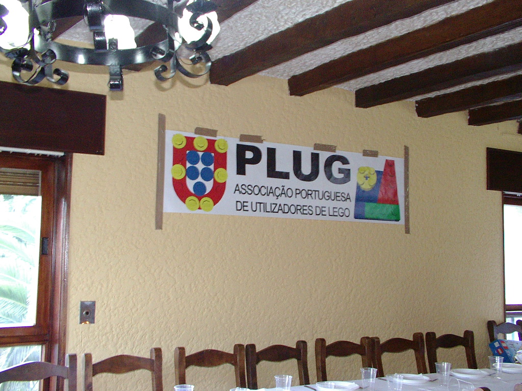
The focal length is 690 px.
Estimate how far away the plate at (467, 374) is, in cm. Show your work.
Edge pixels: (450, 372), (489, 374)
Real span ≈ 22.0 cm
Apparent span = √((489 − 450)² + (374 − 372)²) = 39 px
Distance = focal length × real span ÷ apparent span = 690 × 22.0 ÷ 39 = 389.2 cm
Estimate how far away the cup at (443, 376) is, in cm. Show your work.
Edge pixels: (444, 362), (441, 385)
Real span ≈ 12.6 cm
Apparent span = √((444 − 441)² + (385 − 362)²) = 23 px
Distance = focal length × real span ÷ apparent span = 690 × 12.6 ÷ 23 = 378.0 cm
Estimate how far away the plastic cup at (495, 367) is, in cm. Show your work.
Edge pixels: (496, 355), (496, 377)
Real span ≈ 12.4 cm
Apparent span = 377 − 355 = 22 px
Distance = focal length × real span ÷ apparent span = 690 × 12.4 ÷ 22 = 388.9 cm
